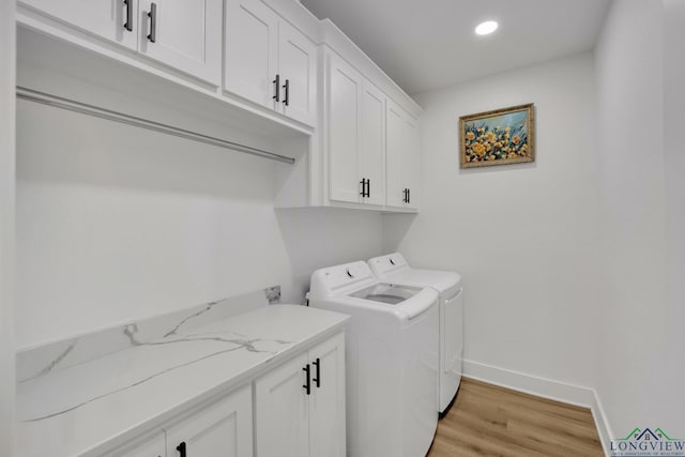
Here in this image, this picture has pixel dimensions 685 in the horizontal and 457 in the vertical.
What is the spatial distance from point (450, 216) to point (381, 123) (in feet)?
3.65

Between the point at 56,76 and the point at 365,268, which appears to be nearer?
the point at 56,76

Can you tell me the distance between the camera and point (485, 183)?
8.73 feet

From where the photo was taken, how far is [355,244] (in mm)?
2703

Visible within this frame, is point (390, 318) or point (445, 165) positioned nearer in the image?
point (390, 318)

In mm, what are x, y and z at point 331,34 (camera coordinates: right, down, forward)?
(-62, -1069, 1697)

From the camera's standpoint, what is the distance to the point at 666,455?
1086mm

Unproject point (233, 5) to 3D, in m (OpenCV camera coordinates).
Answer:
(-0.43, -0.89, 1.22)

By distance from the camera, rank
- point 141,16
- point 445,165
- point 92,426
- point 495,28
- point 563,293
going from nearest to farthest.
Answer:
point 92,426, point 141,16, point 495,28, point 563,293, point 445,165

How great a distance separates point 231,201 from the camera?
1614mm

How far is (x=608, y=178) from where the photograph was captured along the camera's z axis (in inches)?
73.1

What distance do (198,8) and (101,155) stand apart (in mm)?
643

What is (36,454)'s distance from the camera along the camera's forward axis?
2.09ft

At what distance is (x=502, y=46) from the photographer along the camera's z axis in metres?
2.21

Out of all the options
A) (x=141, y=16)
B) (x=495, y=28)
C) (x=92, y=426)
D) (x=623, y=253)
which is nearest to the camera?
(x=92, y=426)

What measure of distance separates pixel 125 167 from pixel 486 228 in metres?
2.56

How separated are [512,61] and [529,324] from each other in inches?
82.9

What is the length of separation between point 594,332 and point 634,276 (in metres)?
1.20

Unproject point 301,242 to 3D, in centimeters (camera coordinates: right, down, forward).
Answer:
(-28, 9, 207)

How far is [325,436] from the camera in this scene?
4.60ft

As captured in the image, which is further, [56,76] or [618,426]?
[618,426]

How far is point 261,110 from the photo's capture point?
1377 millimetres

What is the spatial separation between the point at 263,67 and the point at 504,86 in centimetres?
215
